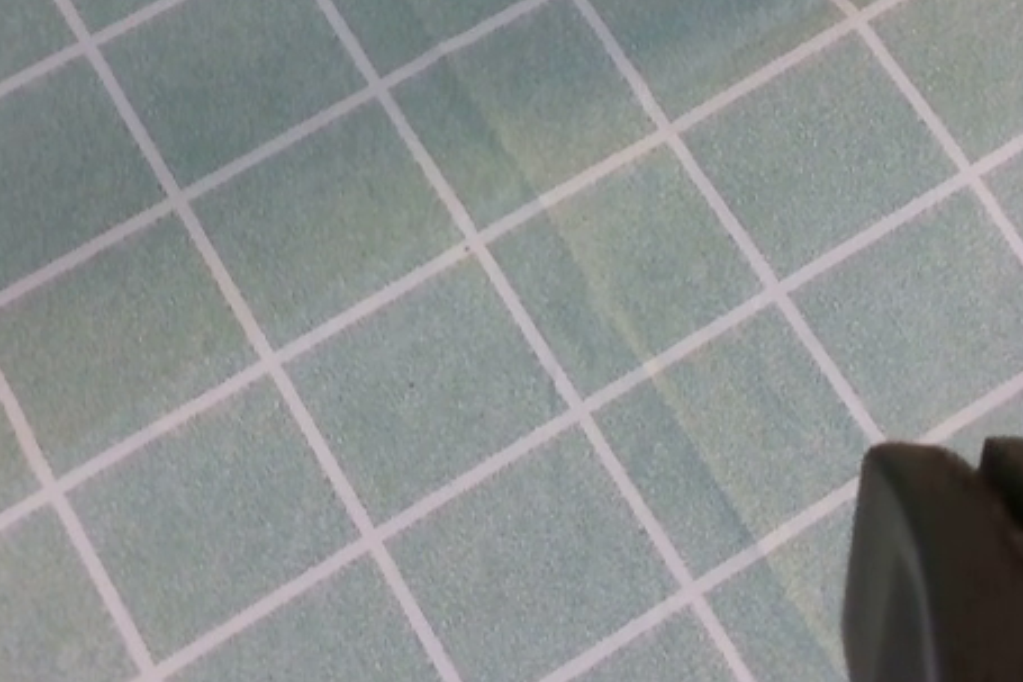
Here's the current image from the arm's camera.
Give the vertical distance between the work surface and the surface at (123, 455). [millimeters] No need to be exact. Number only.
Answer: 0
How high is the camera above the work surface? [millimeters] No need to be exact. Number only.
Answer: 274
